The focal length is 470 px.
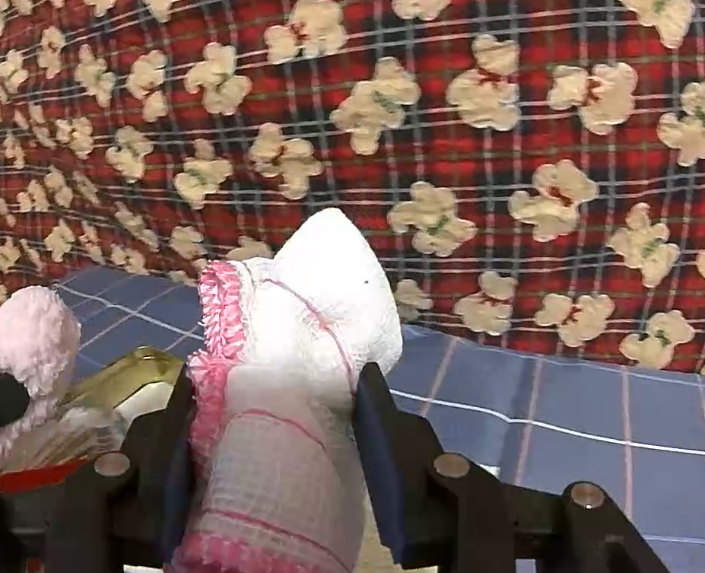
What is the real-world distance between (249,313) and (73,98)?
547 mm

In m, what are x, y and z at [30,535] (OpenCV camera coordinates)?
(-0.052, 0.045, 0.057)

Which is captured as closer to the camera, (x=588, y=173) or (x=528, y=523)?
(x=528, y=523)

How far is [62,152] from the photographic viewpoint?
53.1cm

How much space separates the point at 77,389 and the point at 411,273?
1.028ft

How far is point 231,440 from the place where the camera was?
83 millimetres

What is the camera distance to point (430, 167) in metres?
0.383

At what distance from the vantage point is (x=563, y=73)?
308 mm

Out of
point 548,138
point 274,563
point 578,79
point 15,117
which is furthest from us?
point 15,117

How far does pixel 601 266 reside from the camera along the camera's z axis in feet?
1.244

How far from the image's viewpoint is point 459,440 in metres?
0.341

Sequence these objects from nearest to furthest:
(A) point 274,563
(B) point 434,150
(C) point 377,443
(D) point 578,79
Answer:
(A) point 274,563, (C) point 377,443, (D) point 578,79, (B) point 434,150

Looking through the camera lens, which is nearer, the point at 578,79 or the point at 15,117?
the point at 578,79

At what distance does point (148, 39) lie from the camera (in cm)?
40.6

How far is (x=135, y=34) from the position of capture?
405 mm

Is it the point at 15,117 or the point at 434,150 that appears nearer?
the point at 434,150

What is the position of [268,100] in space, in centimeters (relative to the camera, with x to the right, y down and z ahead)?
(-7.3, -16.7, 39.3)

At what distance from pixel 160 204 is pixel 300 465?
1.618 ft

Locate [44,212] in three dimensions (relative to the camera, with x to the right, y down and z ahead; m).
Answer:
(-0.518, -0.121, 0.660)

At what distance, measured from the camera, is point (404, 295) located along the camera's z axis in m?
0.463

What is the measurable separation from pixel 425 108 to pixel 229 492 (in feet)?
1.129

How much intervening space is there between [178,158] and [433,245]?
0.929 feet

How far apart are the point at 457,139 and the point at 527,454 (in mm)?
252
